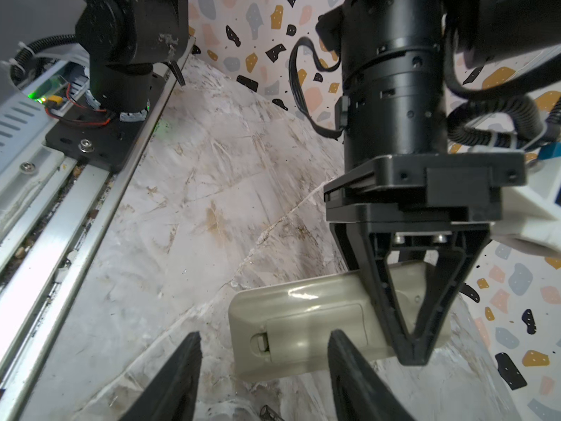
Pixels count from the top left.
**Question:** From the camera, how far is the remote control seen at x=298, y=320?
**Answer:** approx. 13.6 cm

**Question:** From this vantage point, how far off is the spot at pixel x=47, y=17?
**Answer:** approx. 30.8 cm

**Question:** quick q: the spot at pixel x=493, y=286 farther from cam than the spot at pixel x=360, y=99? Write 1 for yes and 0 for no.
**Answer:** 1

